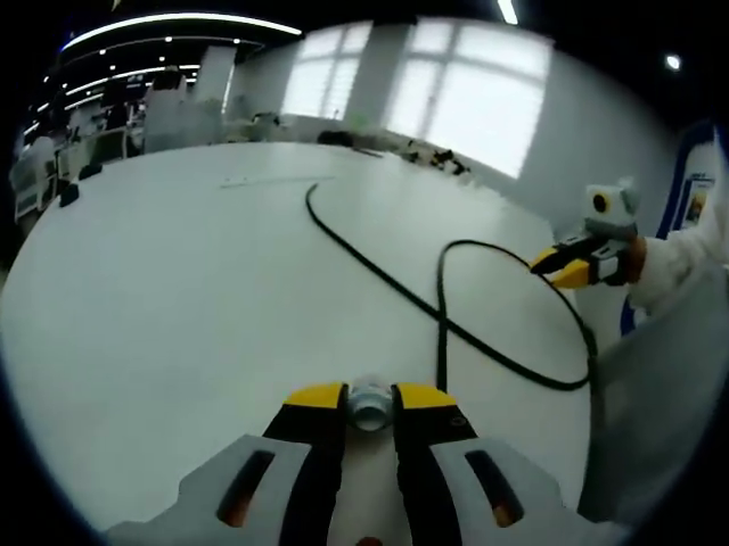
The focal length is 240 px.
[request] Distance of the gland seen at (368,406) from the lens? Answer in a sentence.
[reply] The depth of the gland seen at (368,406) is 8.6 centimetres.
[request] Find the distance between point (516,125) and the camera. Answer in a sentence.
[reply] Looking through the camera, point (516,125) is about 166.6 centimetres away.
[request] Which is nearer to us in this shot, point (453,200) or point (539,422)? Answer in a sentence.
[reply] From the camera's viewpoint, the closer of point (453,200) and point (539,422) is point (539,422).
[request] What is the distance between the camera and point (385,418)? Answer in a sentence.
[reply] Point (385,418) sits 8.6 centimetres from the camera.
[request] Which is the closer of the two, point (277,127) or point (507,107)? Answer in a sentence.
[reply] Checking point (277,127) against point (507,107), the one with less depth is point (507,107).
